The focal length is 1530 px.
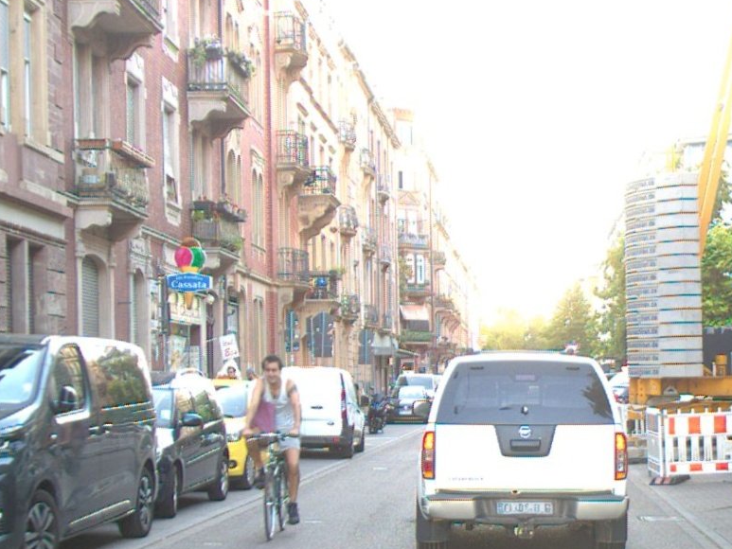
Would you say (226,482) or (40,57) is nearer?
(226,482)

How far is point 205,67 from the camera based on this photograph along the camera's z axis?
37058 mm

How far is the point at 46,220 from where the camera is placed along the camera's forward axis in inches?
1005

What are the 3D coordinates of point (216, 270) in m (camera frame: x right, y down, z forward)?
(-3.70, -0.08, 39.12)

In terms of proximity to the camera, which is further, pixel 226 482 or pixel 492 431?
pixel 226 482

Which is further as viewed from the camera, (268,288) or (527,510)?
(268,288)

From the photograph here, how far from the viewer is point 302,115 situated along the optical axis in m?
54.9

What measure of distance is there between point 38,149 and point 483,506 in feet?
48.2

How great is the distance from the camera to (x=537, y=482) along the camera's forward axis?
40.5 feet

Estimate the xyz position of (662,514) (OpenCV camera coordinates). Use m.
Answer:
(3.52, 2.73, 17.91)

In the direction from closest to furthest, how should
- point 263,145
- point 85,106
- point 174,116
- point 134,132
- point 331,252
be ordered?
point 85,106 < point 134,132 < point 174,116 < point 263,145 < point 331,252

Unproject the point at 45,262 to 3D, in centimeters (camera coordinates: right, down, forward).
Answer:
(-511, -16, 2557)

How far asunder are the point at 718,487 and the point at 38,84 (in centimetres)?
1256

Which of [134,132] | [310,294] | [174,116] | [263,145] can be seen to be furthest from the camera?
[310,294]

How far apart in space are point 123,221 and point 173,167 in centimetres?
603

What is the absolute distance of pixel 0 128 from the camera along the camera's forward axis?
23513mm

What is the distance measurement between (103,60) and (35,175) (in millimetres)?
5434

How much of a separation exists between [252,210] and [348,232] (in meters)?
21.7

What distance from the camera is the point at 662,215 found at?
104 ft

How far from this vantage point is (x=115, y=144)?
91.3 ft

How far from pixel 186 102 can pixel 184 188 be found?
6.57 feet

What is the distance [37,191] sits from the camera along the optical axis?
24974 millimetres

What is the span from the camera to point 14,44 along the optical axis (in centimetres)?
2478
